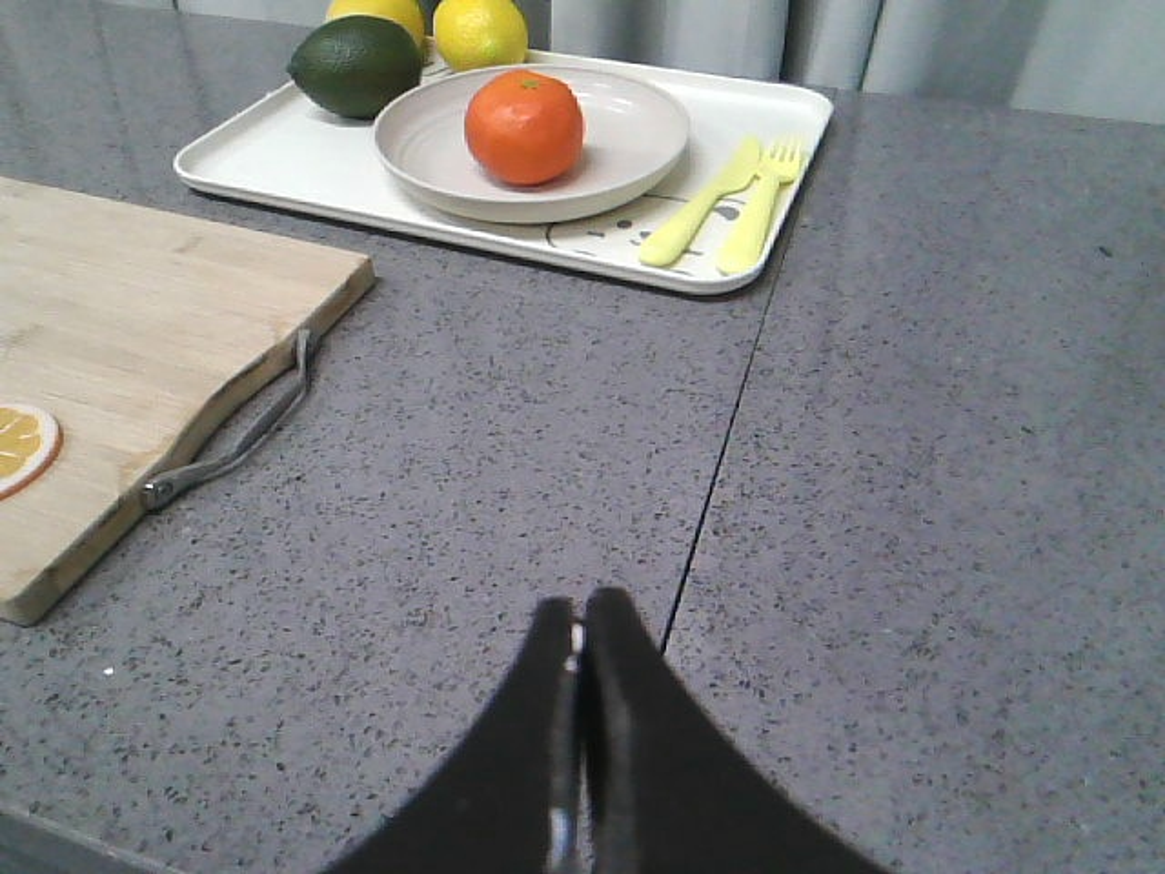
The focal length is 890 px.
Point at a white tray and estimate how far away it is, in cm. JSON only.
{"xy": [273, 162], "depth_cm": 58.8}
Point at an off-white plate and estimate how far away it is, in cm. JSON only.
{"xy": [630, 155], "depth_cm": 59.0}
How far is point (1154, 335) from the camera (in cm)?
44.4
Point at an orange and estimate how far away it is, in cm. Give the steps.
Location: (523, 126)
Edges: (504, 73), (545, 182)
Apparent size = √((545 - 504)² + (182 - 73)²) = 116 px
True size ≈ 6.7 cm
Distance = focal length × true size / apparent size = 890 × 6.7 / 116 = 51.4 cm
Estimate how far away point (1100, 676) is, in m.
0.300
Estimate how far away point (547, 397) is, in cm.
41.1
